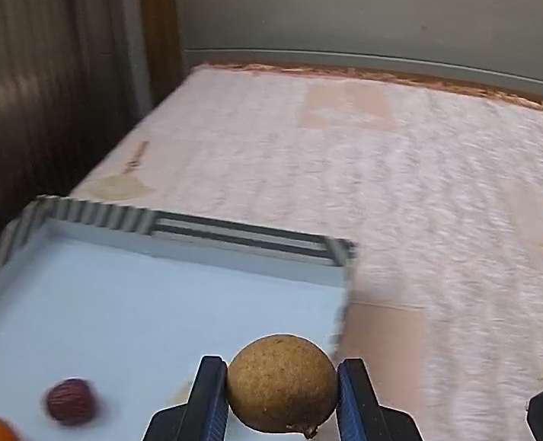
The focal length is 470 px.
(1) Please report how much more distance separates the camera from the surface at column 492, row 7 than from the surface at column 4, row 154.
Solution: by 17.5 centimeters
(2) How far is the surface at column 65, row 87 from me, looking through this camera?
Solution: That's 56.1 centimeters.
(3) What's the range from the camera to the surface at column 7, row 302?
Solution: Roughly 26.9 centimeters from the viewpoint.
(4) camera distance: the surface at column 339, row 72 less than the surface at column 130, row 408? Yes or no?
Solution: no
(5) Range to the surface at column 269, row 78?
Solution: The camera is 59.7 centimeters from the surface at column 269, row 78.
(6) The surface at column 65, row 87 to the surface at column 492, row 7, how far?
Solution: About 64.4 centimeters, straight-line.
